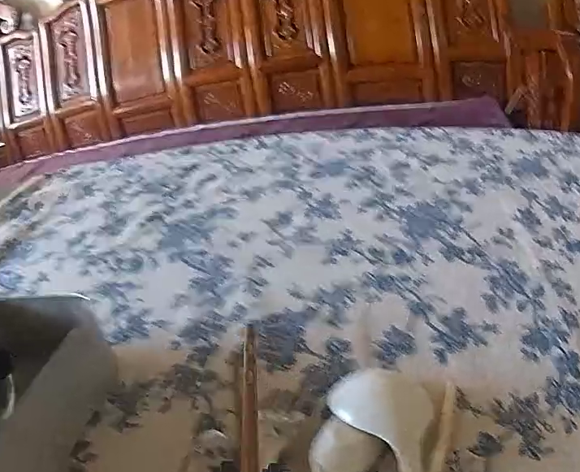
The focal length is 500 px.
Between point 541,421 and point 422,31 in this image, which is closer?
point 541,421

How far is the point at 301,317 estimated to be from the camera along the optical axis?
1.104 feet

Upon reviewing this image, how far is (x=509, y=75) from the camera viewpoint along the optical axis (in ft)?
3.785

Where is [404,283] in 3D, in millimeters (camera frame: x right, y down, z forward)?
(82, 32, 355)

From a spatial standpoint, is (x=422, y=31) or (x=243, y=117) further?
(x=243, y=117)

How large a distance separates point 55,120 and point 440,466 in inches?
65.55

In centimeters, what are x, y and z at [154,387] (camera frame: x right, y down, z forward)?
(-8.5, 9.3, 29.4)

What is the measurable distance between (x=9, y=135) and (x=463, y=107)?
149.1cm

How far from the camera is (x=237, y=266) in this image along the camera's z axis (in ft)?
1.346

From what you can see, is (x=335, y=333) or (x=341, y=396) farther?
(x=335, y=333)

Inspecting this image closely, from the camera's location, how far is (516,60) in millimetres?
1116

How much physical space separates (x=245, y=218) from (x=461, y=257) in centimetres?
21.4

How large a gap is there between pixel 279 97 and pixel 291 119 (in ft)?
0.444

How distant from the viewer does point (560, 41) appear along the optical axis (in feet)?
2.203

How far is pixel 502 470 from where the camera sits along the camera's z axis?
206mm

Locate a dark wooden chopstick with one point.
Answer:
[248, 394]

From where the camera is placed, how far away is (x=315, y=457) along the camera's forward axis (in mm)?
211

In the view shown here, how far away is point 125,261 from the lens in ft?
1.480
